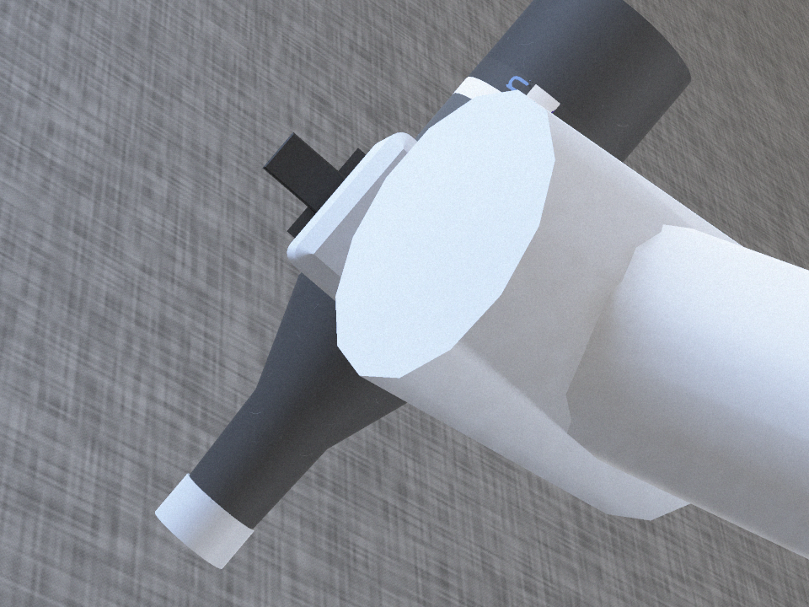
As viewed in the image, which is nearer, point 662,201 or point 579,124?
point 662,201

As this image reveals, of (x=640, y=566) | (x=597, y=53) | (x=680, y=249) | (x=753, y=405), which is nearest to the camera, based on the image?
(x=753, y=405)

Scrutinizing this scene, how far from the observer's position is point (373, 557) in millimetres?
1059

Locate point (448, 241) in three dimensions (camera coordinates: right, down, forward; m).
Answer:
(0.008, -0.012, 0.352)

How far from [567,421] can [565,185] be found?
0.149ft

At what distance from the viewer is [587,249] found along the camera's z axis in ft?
1.104

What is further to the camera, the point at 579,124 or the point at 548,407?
the point at 579,124

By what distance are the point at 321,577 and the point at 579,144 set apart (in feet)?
2.286

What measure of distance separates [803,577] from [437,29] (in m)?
0.531

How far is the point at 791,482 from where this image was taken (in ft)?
1.029

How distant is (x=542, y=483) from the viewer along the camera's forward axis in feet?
4.046

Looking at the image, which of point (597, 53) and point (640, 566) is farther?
point (640, 566)

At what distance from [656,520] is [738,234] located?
0.499m

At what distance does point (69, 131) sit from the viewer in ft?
3.608

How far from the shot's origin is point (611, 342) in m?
0.337

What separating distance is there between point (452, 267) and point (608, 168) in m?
0.035

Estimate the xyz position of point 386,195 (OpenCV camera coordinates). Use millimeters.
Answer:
(-4, -22, 380)

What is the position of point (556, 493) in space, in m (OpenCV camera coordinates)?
(0.101, 0.126, 1.238)

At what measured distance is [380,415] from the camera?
24.83 inches

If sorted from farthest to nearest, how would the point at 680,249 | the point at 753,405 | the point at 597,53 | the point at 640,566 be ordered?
the point at 640,566 → the point at 597,53 → the point at 680,249 → the point at 753,405

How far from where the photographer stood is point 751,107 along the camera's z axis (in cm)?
197.9

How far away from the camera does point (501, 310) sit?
1.087ft
